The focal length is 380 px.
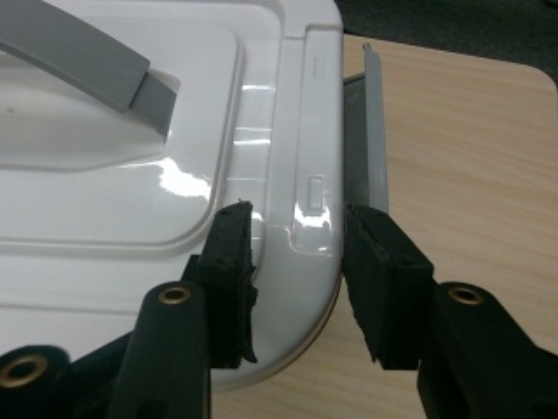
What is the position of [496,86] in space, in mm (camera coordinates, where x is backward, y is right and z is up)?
(-311, 176, 100)

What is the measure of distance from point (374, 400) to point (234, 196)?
0.498 feet

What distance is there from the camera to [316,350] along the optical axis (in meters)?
0.22

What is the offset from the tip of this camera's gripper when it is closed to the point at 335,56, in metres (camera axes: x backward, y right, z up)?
(-0.048, 0.019, 0.071)

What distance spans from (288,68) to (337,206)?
7.5 cm

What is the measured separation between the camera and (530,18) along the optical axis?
129.8 cm

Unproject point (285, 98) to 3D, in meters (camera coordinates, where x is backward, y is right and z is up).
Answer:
(-0.146, 0.002, 0.043)

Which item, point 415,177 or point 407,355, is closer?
point 407,355

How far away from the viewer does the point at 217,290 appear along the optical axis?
7.2 centimetres

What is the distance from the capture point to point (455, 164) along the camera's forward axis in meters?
0.28

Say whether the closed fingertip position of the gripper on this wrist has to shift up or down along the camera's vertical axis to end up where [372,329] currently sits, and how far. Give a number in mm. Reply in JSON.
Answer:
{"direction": "down", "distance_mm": 19}

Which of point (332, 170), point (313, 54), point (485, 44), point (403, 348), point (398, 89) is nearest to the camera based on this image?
point (403, 348)

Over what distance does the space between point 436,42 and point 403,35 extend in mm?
108

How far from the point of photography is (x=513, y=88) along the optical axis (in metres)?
0.31

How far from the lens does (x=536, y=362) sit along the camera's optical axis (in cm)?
5.4

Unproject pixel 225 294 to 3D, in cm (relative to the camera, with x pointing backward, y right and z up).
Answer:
(-7.3, -1.0, -1.6)

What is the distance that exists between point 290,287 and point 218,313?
0.096 ft

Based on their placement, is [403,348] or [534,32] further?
[534,32]

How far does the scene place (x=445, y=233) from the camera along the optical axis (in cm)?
25.3

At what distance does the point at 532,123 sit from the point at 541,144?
20 mm

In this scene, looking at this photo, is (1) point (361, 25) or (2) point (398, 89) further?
(1) point (361, 25)

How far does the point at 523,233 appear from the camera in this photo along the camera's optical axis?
0.25 metres

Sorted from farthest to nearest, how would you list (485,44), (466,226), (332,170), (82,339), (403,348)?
1. (485,44)
2. (466,226)
3. (332,170)
4. (82,339)
5. (403,348)

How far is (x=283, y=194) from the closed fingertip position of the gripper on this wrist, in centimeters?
1.2

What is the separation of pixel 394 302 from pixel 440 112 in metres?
0.27

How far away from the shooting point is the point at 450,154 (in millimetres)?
282

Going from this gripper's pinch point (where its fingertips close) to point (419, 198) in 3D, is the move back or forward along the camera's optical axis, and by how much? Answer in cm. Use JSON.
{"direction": "forward", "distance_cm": 15.3}
